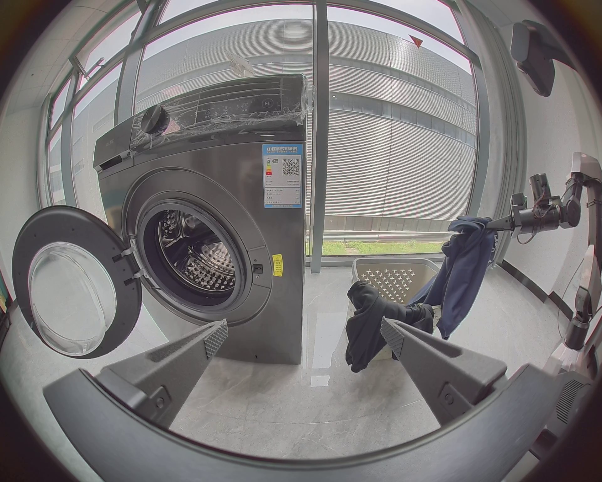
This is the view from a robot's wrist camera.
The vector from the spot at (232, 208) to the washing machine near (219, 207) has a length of 3 cm.
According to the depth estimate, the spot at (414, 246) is 127 cm from the camera.
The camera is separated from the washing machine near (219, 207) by 29 cm.
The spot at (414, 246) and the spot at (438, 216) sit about 34 cm from each other.
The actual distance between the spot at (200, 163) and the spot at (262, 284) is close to 28 cm.
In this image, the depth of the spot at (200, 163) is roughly 25 cm.
